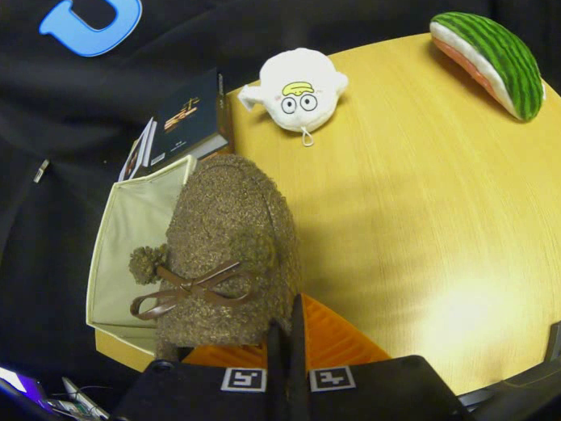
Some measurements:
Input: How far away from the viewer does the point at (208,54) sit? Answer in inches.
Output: The point at (208,54) sits about 24 inches away.
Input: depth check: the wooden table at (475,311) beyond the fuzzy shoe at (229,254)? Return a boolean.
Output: true
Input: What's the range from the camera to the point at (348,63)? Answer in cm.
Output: Depth: 52 centimeters.
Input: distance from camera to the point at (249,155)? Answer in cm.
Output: Its depth is about 54 centimeters.
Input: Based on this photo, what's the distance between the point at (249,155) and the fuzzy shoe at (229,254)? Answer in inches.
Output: Best guess: 17 inches.
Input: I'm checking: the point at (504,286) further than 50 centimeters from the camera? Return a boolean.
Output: false
